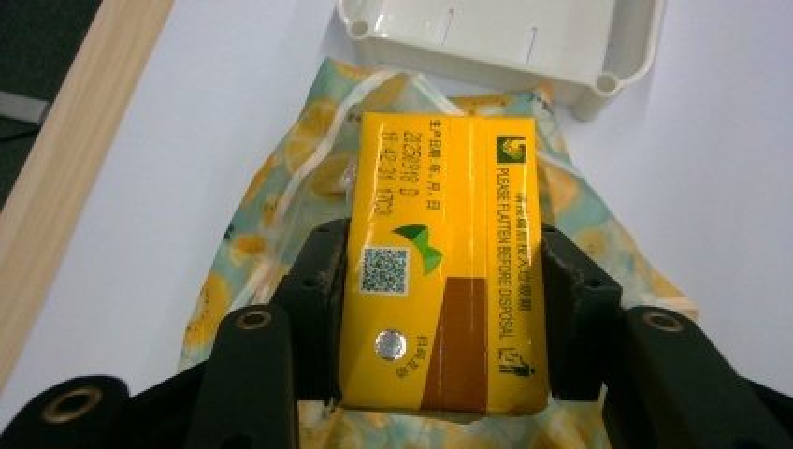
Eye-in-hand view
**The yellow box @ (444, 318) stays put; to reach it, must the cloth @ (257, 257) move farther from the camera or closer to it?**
closer

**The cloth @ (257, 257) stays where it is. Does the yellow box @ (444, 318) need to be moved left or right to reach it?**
left

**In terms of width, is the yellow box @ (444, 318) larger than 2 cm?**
Yes

